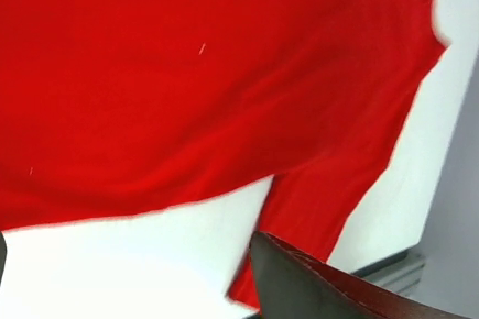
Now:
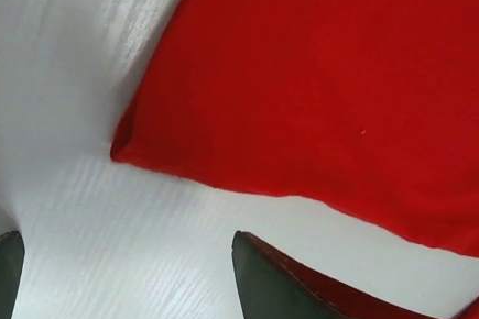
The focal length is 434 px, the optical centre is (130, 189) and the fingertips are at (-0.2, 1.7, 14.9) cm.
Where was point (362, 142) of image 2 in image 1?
[33, 178]
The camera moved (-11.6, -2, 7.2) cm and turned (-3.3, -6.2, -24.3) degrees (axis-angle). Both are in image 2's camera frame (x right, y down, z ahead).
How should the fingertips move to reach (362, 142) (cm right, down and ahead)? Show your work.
Same point in image 1: (33, 178)
Lens distortion: small
With the camera's turn undone = (33, 178) rotated by (3.3, 6.2, 24.3) degrees = (98, 125)
Disparity in x = 98 - 362 = -264 px
Pixels from centre = 98 - 130 = -32 px
Depth = (focal length * move right - pixels from centre * move ahead) / disparity = (434 * (-11.6) - (-32) * 7.2) / (-264) = (-5034.4 - (-230.4)) / (-264) = -4804 / (-264) = 18.2 cm
Right of the camera: about 9.9 cm
Down from the camera: about -2.0 cm
Offset = (right, down, depth) - fingertips = (9.9, -2.0, 18.2) - (-0.2, 1.7, 14.9) = (10.1, -3.7, 3.3) cm
Would the fingertips close on that exact spot? no
